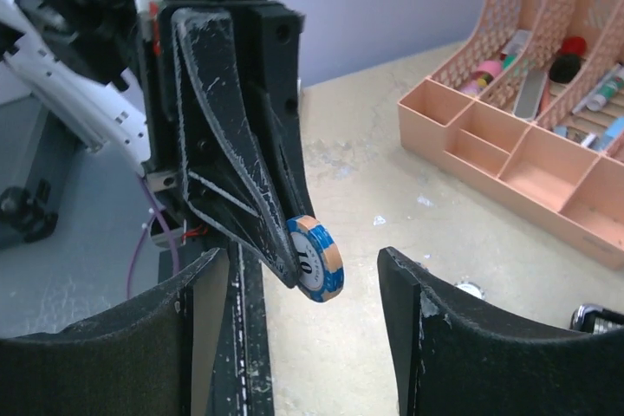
To line the gripper up with the blue-edged chip at (319,255), it needs to move 7 mm right.
